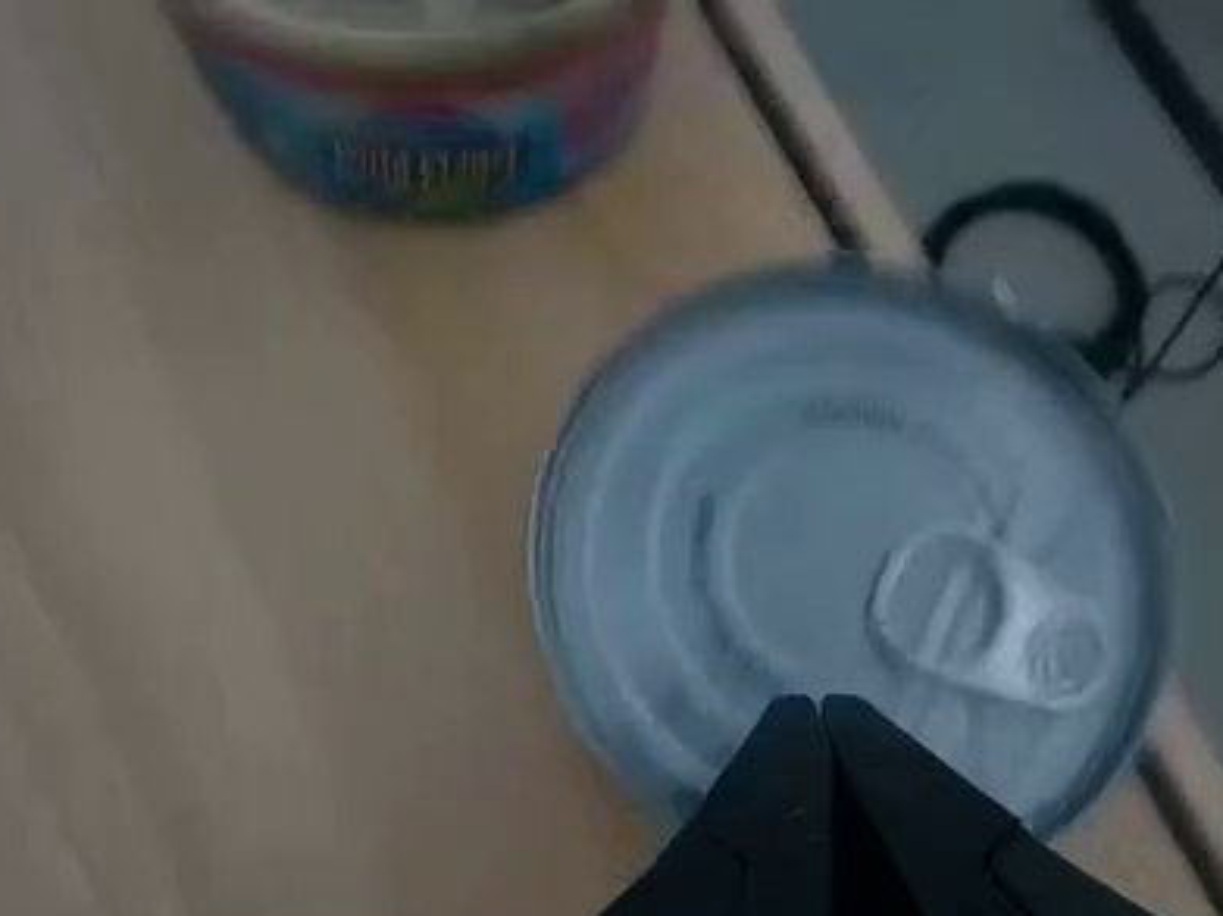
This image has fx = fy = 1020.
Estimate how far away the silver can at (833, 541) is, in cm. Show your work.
Real size ~ 8.4 cm
Edge pixels: (533, 518), (1166, 567)
Apparent size = sqrt((1166 - 533)**2 + (567 - 518)**2) = 635 px
Distance = focal length * real size / apparent size = 1020 * 8.4 / 635 = 13.5 cm
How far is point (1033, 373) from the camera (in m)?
0.14
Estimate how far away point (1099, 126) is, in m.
1.26
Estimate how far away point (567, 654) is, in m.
0.12
